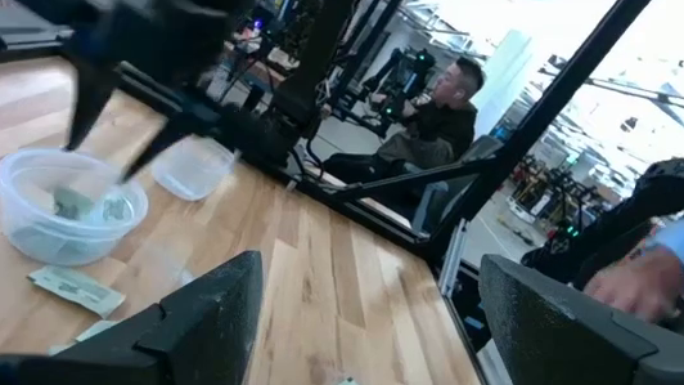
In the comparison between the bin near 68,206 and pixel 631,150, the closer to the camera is the bin near 68,206.
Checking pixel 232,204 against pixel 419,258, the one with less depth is pixel 232,204.
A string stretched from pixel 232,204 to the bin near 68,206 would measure 0.244 meters.
